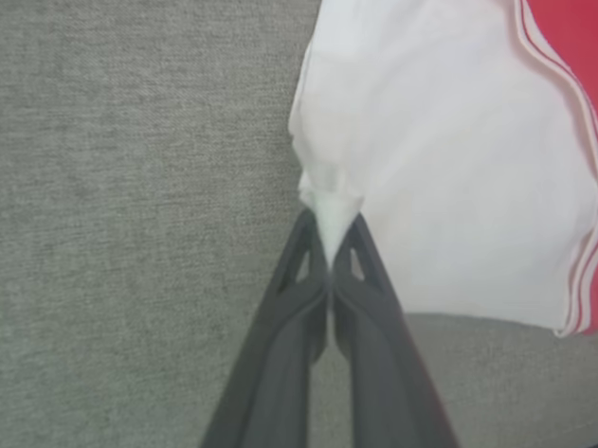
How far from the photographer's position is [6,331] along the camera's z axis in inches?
5.56

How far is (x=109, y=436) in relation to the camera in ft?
0.473

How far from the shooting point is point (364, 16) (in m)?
0.165

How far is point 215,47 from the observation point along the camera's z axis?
0.515 feet

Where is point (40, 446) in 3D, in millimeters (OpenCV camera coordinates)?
(-73, 63, 141)

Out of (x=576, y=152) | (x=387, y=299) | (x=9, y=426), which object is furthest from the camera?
(x=576, y=152)

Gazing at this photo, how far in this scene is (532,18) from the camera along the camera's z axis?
17.8 centimetres

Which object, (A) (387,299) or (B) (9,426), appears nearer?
(A) (387,299)

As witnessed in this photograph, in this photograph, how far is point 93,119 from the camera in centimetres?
14.9

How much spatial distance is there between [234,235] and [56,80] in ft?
0.240

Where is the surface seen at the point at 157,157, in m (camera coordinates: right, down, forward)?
(-0.045, -0.021, 0.151)

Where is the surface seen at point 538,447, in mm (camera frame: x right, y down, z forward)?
(93, 87, 176)

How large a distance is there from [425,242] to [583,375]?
0.301 ft

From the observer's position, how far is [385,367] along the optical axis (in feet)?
0.222

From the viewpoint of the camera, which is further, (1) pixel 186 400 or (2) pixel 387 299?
(1) pixel 186 400

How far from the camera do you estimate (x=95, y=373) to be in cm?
14.4

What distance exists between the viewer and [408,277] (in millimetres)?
160

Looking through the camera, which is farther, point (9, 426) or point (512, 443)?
point (512, 443)

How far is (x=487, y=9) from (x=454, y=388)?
0.488ft

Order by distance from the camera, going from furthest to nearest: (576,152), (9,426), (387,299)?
(576,152), (9,426), (387,299)

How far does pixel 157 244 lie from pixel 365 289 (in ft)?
0.292

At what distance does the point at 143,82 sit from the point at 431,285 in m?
0.119

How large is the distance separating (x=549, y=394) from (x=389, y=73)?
0.458 ft
